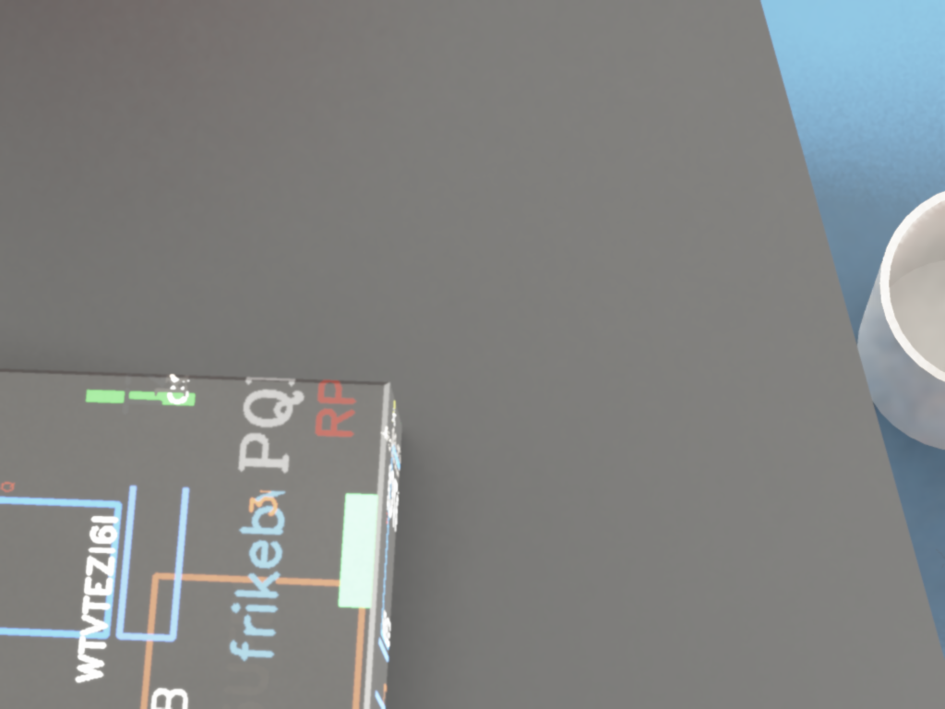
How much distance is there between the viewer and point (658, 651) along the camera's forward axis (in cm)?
40.5

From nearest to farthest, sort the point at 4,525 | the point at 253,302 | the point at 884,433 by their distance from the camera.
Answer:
the point at 4,525 < the point at 253,302 < the point at 884,433

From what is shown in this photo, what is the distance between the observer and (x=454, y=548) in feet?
1.352

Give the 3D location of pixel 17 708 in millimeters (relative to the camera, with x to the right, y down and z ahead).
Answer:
(-71, 55, 379)

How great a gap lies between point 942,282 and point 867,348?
5.3 centimetres

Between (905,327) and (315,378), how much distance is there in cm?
54.5

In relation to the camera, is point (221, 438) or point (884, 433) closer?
point (221, 438)

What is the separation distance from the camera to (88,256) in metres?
0.431

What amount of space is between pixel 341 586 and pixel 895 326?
1.655 ft

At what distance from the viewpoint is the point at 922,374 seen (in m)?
0.855

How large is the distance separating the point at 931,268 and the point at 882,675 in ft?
1.815

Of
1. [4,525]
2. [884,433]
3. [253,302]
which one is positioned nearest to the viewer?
[4,525]

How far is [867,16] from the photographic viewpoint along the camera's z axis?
3.198ft

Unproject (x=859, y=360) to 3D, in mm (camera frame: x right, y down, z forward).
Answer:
(67, 1, 419)

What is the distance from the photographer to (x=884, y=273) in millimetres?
861

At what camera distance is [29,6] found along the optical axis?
44.6 cm

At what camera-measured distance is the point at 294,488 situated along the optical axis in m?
0.387

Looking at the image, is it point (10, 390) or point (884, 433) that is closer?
point (10, 390)

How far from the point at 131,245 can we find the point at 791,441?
0.400 feet

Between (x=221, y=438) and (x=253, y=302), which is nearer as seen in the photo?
(x=221, y=438)

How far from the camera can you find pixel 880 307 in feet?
2.827

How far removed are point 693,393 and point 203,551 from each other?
9.1cm

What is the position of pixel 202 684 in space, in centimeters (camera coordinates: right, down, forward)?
(-4.2, 5.2, 37.8)
